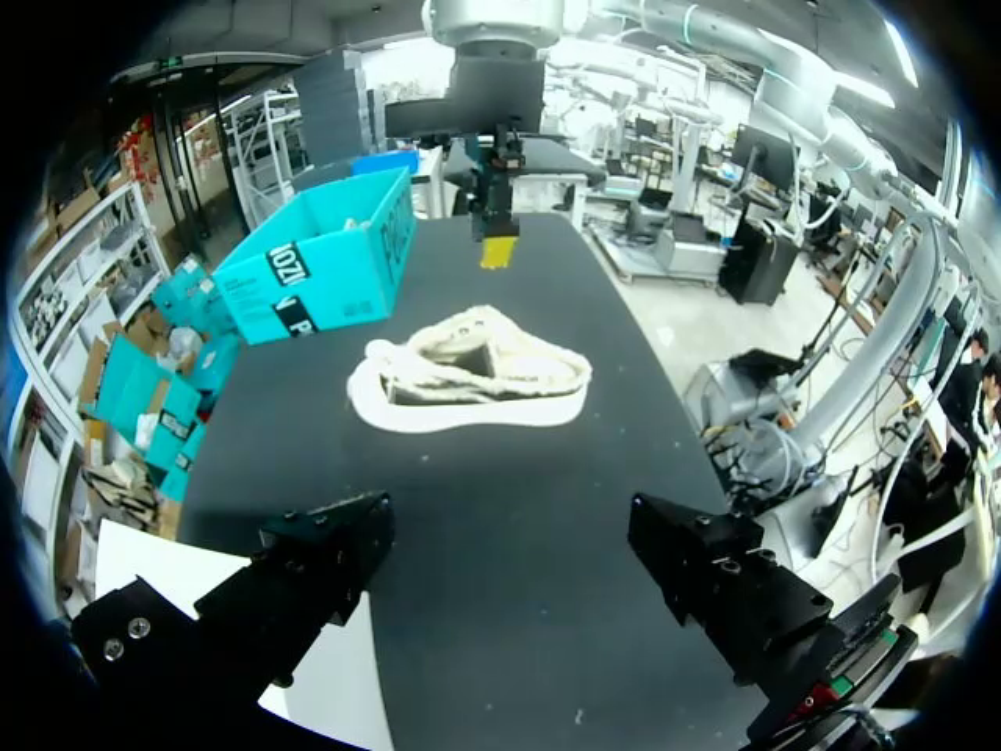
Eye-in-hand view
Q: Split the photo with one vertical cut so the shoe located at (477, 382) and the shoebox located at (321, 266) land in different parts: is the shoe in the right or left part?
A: Right.
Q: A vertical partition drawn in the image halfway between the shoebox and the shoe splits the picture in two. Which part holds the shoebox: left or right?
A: Left.
